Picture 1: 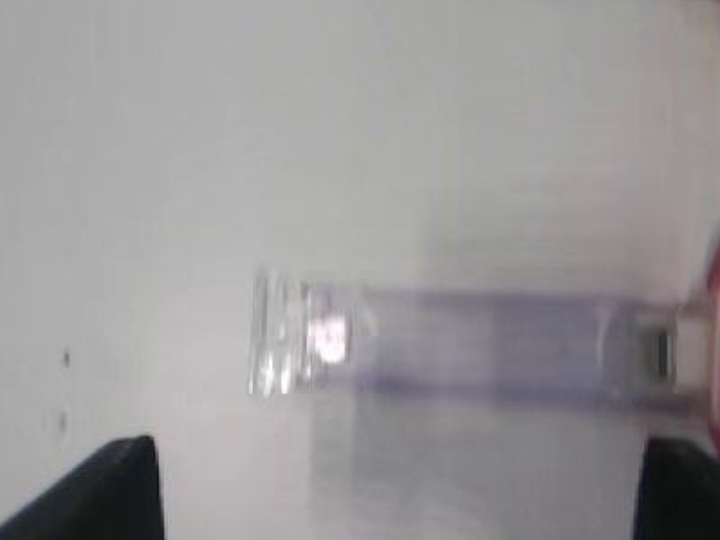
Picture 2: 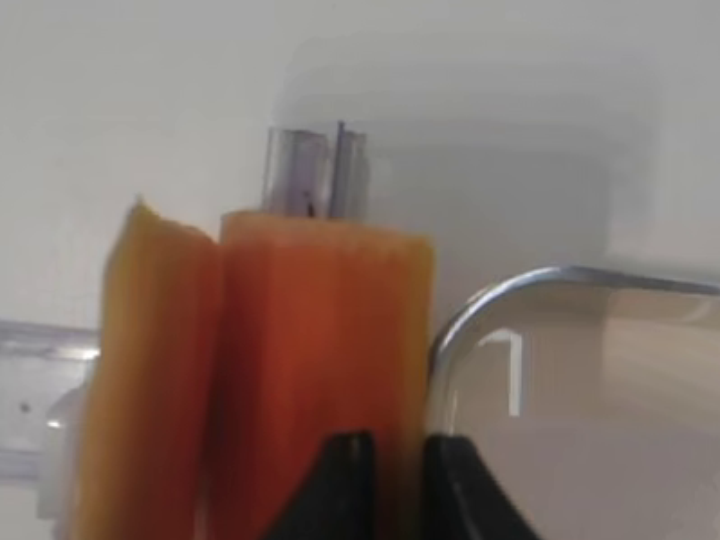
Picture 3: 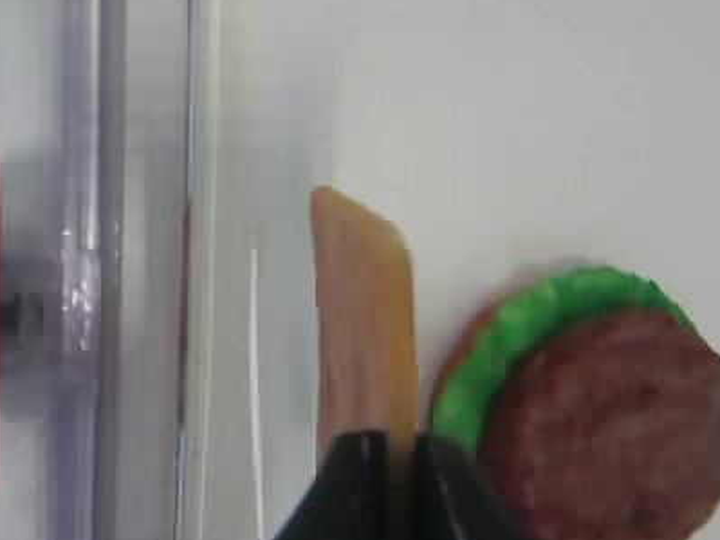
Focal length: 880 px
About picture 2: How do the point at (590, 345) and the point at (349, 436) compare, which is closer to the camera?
the point at (349, 436)

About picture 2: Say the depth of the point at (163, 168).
8.0 inches

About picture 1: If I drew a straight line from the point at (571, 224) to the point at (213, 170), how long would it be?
4.9 inches

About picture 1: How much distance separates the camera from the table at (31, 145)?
12.1 inches

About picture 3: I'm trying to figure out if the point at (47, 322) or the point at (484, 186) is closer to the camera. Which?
the point at (47, 322)

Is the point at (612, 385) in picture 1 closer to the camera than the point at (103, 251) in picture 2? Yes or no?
no

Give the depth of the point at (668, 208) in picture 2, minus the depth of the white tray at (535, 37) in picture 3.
-3.9 inches

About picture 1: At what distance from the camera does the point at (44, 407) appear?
11.8 inches

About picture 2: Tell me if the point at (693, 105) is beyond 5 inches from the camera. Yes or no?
yes

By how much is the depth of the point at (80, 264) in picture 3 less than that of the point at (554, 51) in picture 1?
1.8 inches

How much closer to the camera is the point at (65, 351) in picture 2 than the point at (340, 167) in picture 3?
3.4 inches

